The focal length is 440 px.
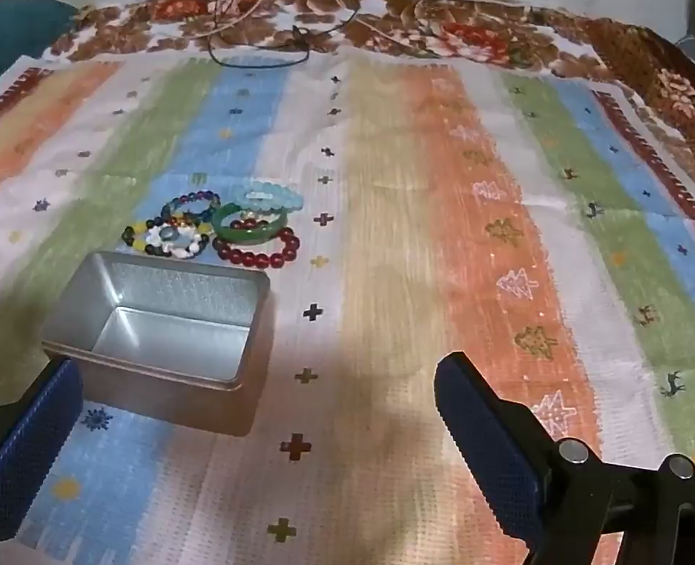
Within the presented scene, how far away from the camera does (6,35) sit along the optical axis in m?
0.65

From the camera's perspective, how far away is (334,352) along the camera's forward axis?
32.5cm

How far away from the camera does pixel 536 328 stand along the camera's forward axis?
0.35 meters

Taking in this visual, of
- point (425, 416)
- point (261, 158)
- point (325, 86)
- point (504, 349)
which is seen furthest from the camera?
point (325, 86)

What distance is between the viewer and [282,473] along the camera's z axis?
256 millimetres

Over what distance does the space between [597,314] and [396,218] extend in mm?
220

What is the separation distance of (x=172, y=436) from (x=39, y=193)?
36.6 centimetres

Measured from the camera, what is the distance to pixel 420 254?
40.3 cm

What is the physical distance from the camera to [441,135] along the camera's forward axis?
0.55 m

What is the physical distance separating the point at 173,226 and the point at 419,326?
253 mm

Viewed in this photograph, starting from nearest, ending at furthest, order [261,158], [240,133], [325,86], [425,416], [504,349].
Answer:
[425,416] → [504,349] → [261,158] → [240,133] → [325,86]

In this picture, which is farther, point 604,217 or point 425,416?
point 604,217

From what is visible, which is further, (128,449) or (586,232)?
(586,232)

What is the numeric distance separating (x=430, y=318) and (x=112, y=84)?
2.147 ft

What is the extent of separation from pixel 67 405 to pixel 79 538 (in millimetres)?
188

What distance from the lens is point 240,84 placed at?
63.3 cm

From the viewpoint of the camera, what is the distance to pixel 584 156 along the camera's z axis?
22.25 inches

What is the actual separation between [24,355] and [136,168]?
277mm

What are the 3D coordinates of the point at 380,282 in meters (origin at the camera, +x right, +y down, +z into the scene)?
(0.028, 0.000, 0.376)

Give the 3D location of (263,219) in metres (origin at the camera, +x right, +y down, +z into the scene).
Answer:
(-0.081, -0.061, 0.419)

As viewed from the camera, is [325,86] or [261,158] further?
[325,86]

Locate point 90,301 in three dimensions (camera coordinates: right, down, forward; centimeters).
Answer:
(-19.0, 1.8, 29.0)

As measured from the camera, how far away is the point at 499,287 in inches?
15.17
